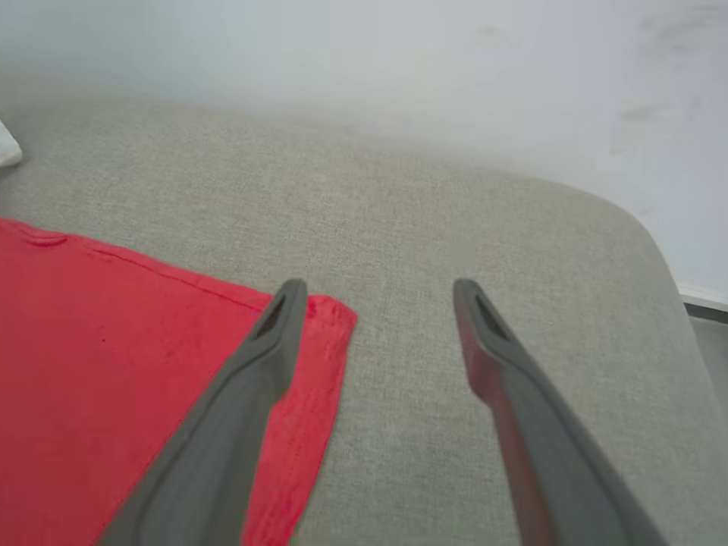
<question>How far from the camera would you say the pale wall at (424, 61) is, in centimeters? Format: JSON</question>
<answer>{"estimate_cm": 42.4}</answer>
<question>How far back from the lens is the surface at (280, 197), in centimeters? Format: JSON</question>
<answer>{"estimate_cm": 29.5}</answer>
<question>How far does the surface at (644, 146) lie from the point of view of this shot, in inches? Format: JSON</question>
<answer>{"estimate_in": 17.7}</answer>
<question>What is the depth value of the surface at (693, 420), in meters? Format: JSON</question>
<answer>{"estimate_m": 0.241}</answer>
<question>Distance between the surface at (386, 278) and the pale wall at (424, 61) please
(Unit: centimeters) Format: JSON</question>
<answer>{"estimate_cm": 30.4}</answer>
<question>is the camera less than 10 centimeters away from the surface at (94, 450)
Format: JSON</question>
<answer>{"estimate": false}</answer>
